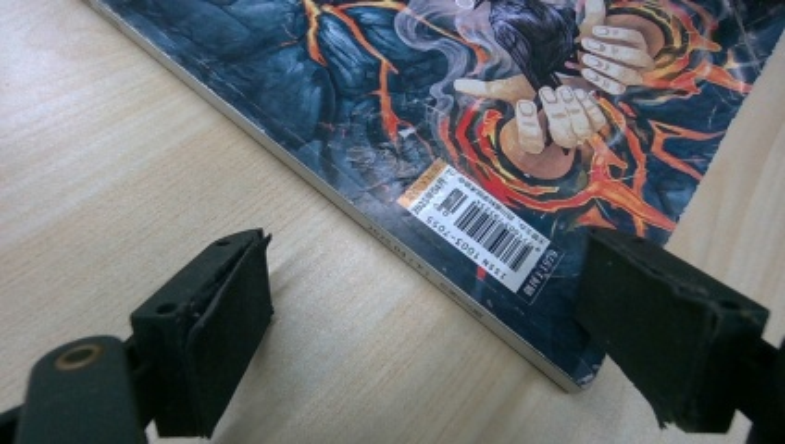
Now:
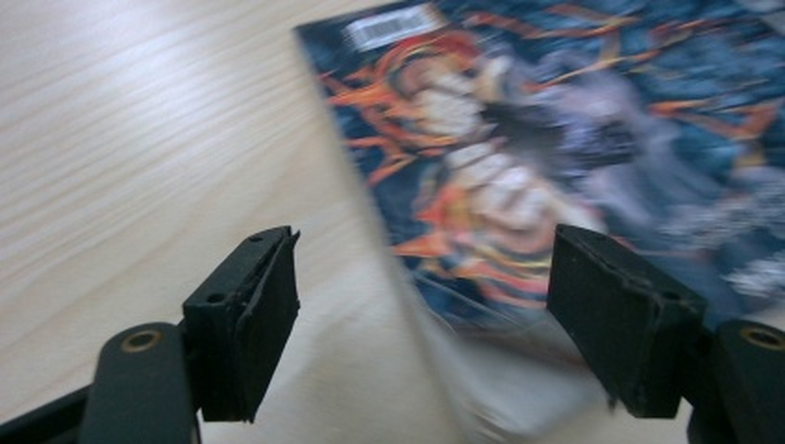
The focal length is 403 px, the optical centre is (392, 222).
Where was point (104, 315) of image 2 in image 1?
out of view
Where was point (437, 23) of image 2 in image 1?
out of view
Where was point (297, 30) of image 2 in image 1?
out of view
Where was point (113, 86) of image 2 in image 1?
out of view
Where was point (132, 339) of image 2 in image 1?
on the gripper
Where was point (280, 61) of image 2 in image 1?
out of view
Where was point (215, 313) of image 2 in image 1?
on the gripper
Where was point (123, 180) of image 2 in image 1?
out of view
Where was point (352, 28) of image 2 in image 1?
out of view
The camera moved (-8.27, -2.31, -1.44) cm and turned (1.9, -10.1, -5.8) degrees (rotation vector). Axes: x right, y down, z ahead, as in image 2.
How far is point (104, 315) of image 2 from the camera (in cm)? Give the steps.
In image 1: out of view, so can't triangulate
Depth by eye ≈ 12.9 cm
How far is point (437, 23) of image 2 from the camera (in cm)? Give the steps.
In image 1: out of view, so can't triangulate
Depth by eye ≈ 20.1 cm
